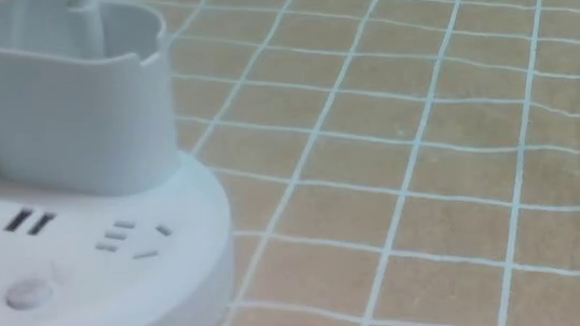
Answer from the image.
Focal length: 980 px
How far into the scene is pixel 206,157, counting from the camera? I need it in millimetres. 434
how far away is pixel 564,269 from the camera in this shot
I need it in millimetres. 358
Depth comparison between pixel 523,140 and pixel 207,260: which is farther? pixel 523,140
